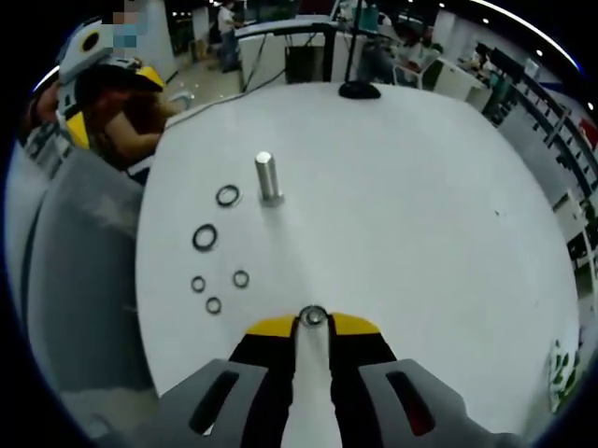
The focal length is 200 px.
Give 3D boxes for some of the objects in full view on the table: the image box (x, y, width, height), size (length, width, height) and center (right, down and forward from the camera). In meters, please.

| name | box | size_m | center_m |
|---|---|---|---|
| silver metal bolt | [255, 151, 28, 54] | [0.021, 0.019, 0.067] | [-0.032, -0.043, 0.209] |

